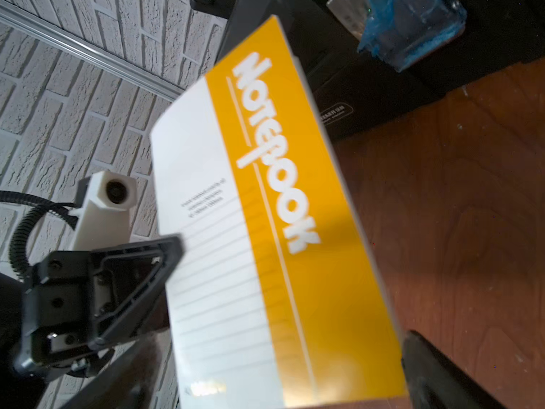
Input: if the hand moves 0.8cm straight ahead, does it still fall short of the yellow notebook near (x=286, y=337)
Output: yes
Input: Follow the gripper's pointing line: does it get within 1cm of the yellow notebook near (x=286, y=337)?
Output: no
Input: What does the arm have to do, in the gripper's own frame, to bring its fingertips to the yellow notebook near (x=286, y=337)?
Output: 0.1cm right, 2.2cm down, 2.1cm forward
